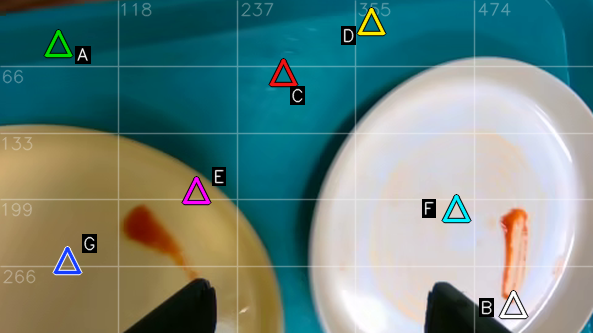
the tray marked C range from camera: 19.3 cm
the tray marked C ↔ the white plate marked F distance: 12.0 cm
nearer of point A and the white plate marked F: point A
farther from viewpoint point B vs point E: point B
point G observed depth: 18.0 cm
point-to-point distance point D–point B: 18.9 cm
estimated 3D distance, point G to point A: 9.2 cm
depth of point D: 19.9 cm
